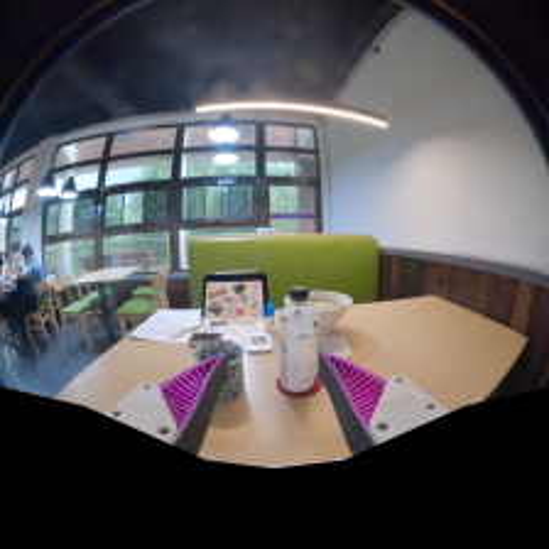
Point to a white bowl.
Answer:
(322, 307)

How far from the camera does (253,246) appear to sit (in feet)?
4.39

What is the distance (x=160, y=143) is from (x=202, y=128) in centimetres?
72.4

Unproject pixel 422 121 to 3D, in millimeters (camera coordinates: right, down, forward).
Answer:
(1011, -1046, 880)

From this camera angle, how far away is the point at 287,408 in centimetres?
32.2

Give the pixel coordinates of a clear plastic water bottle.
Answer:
[300, 344]

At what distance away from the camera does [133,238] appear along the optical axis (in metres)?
2.70

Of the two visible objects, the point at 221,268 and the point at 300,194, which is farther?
the point at 300,194

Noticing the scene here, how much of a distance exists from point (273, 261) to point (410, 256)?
92.4cm

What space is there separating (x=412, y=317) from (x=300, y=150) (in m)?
3.38

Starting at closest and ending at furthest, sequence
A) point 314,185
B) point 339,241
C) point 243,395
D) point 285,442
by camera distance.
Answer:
point 285,442
point 243,395
point 339,241
point 314,185

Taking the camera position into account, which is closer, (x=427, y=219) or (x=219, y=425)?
(x=219, y=425)

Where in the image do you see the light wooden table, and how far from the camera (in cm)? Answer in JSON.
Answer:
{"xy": [417, 344], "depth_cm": 47.5}

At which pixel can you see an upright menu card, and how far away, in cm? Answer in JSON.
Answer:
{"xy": [234, 300], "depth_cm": 80.2}

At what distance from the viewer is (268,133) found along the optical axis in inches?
118.81

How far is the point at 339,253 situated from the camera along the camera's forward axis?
58.29 inches

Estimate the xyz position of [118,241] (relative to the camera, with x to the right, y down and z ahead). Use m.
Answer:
(-2.430, -0.494, 2.624)

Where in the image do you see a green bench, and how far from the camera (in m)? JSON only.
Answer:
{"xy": [290, 263], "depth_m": 1.398}

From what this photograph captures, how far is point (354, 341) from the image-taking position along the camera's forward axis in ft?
1.78

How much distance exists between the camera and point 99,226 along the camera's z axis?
2.45m

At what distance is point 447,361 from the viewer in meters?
0.36

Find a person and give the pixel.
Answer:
[25, 275]

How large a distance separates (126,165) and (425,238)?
12.967 feet
